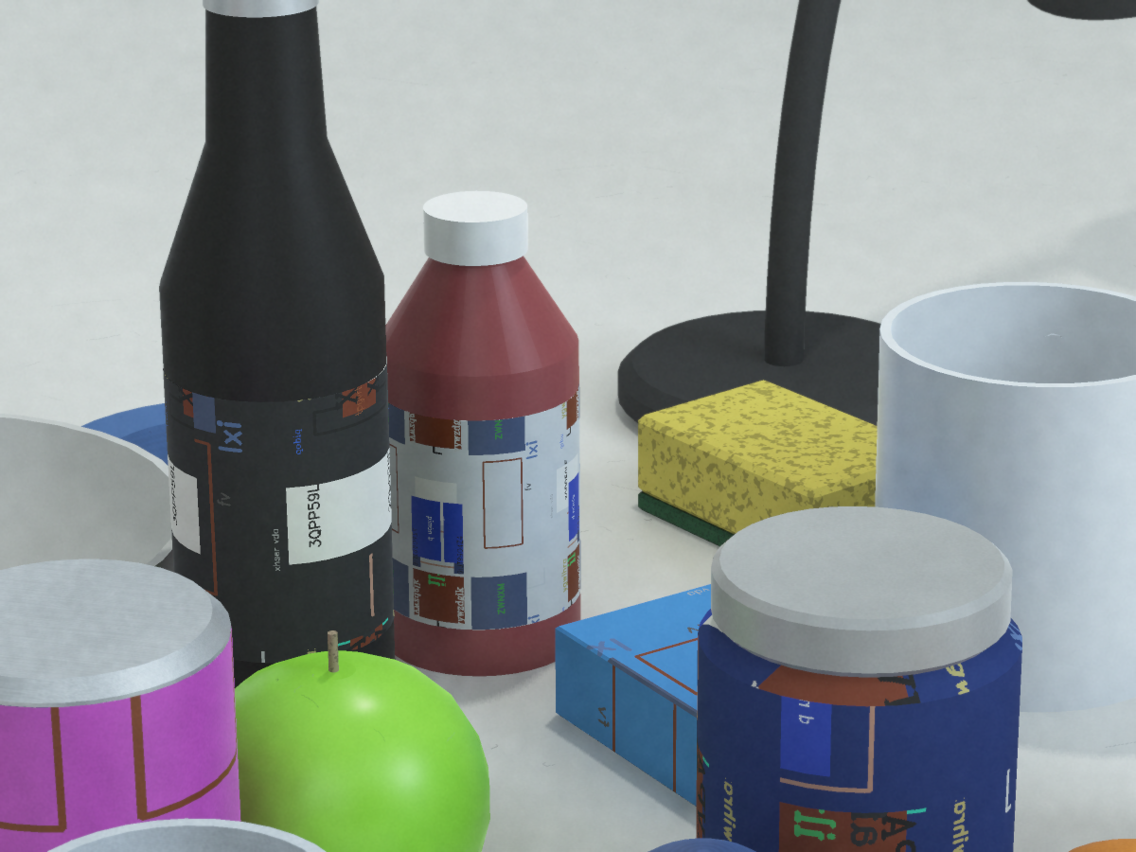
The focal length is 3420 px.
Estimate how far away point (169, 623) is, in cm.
77.4
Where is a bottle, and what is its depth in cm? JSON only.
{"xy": [482, 448], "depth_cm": 97.7}
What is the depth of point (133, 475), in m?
1.020
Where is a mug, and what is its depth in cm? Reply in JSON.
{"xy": [1026, 462], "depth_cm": 95.1}
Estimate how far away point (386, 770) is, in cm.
82.1
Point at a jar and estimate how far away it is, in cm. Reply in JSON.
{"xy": [859, 686], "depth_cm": 80.2}
